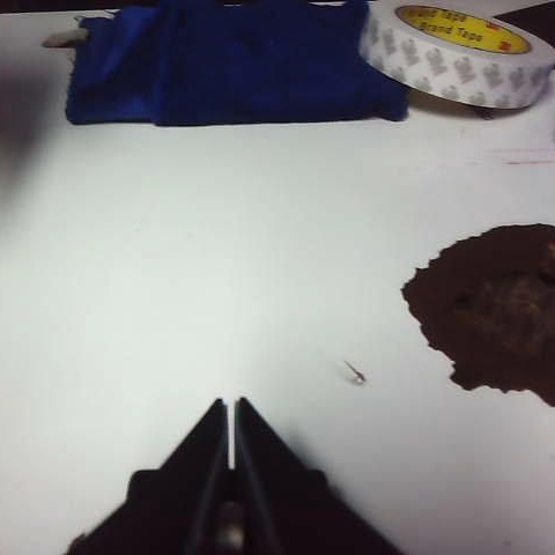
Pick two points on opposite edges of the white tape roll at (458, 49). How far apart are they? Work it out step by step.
True size ≈ 11.0 cm
Edge pixels: (366, 21), (543, 86)
Apparent size = √((543 − 366)² + (86 − 21)²) = 189 px
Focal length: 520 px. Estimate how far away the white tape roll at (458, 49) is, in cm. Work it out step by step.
Depth = focal length × true size / apparent size = 520 × 11.0 / 189 = 30.3 cm
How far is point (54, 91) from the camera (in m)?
0.351
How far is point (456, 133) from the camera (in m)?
0.301
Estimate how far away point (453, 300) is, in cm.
20.6
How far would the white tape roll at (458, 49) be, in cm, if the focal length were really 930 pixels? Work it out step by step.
Depth = focal length × true size / apparent size = 930 × 11.0 / 189 = 54.1 cm
